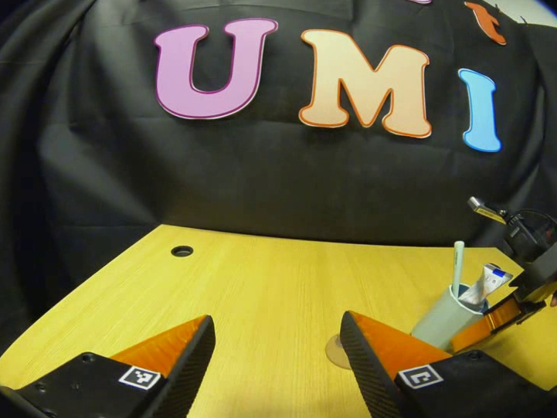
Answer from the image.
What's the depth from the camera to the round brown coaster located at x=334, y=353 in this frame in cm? 28.4 cm
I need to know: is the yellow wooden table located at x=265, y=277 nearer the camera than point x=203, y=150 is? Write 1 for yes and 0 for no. 1
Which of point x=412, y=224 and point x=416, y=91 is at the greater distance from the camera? point x=412, y=224
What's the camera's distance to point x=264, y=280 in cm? 47.2 cm
